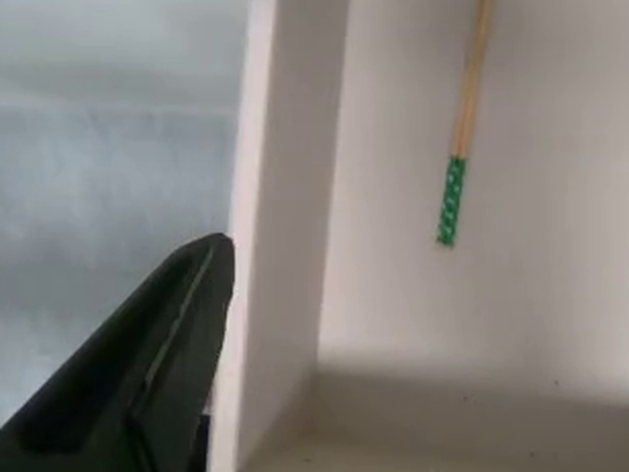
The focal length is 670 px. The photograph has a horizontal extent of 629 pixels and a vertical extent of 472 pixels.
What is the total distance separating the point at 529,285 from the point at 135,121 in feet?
2.310

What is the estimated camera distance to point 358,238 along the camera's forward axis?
57.0cm

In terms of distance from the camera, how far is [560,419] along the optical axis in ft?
1.638

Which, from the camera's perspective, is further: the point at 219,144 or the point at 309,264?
the point at 219,144

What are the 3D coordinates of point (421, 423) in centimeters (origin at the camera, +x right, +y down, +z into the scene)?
(8.9, 15.6, 54.1)

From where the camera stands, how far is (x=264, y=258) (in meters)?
0.495

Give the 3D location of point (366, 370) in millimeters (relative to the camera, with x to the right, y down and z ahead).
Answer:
(44, 113, 556)

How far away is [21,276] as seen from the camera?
110.3 centimetres

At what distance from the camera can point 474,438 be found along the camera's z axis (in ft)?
1.719

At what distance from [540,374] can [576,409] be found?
40 mm

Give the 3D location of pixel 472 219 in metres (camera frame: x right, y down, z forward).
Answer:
(0.132, -0.014, 0.542)

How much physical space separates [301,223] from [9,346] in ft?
2.447

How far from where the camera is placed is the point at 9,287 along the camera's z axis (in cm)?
111.0

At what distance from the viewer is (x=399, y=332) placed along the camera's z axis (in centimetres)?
55.4

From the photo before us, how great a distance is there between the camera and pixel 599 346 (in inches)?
19.25

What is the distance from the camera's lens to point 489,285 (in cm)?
52.9

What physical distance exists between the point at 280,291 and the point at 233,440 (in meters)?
0.120

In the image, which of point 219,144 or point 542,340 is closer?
point 542,340

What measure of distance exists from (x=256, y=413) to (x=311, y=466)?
0.053 m

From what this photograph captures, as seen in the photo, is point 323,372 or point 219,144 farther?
point 219,144

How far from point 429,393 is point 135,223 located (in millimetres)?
619
